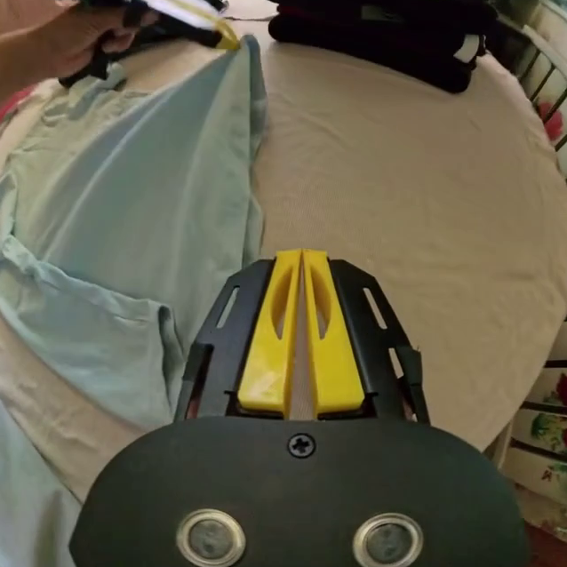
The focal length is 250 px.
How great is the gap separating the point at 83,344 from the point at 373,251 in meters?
0.306

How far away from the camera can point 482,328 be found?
19.4 centimetres

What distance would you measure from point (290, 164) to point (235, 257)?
0.117 metres

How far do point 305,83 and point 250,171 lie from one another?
0.591 ft

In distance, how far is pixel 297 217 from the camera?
0.751 feet

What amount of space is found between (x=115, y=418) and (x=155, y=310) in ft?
0.392

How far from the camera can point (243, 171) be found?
0.228 m

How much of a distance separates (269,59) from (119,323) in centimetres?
42.4

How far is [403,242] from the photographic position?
21.8 centimetres

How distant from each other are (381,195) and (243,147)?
151 mm

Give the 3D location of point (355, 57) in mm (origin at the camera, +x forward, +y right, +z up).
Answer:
(288, 117, 366)

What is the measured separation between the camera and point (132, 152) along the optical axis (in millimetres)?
233

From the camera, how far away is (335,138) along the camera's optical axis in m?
0.249

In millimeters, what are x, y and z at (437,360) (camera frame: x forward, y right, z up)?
(193, 136, -72)

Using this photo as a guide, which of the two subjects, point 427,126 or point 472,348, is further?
point 427,126

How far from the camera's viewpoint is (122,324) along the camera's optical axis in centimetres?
21.2

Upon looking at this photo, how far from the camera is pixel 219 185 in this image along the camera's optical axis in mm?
226

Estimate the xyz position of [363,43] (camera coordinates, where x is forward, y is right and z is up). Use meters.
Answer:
(0.264, 0.124, 0.377)

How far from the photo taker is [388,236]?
8.65 inches
